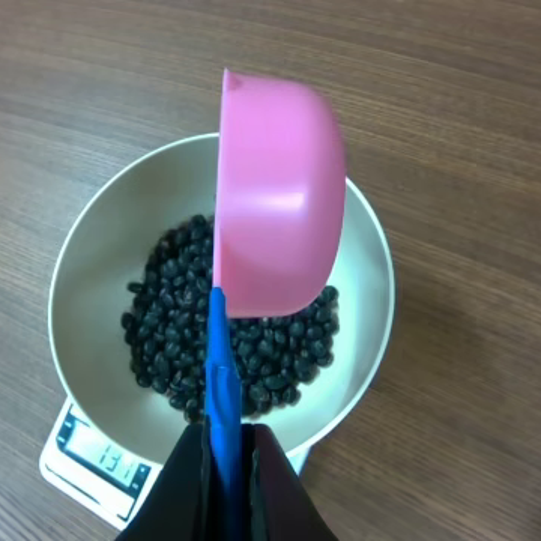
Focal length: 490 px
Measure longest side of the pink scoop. My estimate is 6.3 centimeters.
